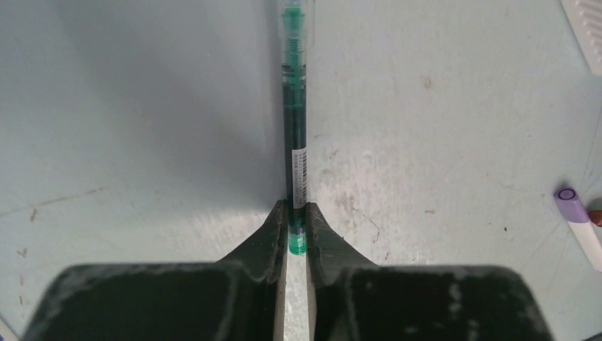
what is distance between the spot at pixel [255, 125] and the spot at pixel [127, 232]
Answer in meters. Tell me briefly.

About 0.074 m apart.

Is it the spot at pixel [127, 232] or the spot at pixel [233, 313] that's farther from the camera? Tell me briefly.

Farther: the spot at pixel [127, 232]

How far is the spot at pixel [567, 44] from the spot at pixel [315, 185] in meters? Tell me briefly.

approx 0.146 m

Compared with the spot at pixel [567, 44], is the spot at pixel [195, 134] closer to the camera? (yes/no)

yes

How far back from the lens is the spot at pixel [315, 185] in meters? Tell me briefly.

I'd say 0.150 m.

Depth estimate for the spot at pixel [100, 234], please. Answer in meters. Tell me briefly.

Close to 0.131 m.

